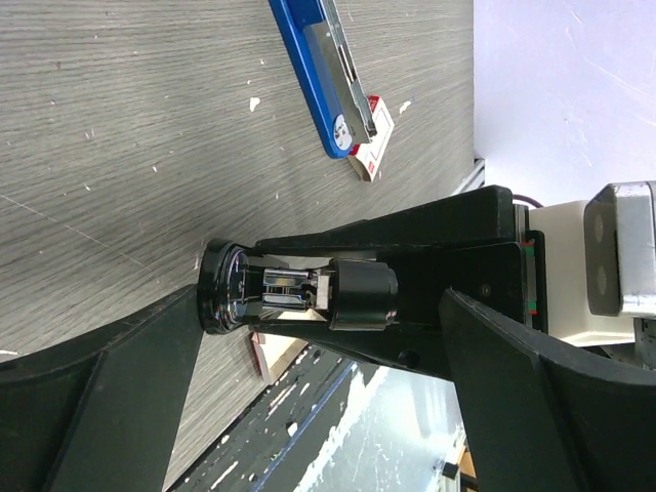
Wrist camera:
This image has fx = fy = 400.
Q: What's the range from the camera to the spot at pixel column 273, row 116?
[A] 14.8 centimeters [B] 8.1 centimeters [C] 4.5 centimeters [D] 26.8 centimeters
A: [D]
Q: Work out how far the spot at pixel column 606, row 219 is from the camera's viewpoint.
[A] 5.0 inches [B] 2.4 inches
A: [A]
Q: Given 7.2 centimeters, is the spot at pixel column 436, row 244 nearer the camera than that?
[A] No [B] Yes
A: [A]
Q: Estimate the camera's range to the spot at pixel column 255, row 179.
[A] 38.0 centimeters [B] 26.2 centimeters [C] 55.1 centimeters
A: [B]
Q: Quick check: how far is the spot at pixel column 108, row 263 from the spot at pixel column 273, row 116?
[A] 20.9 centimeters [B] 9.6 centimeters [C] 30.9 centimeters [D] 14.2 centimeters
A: [D]
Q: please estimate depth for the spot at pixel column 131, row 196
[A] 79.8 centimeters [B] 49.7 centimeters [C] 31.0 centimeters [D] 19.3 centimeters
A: [D]
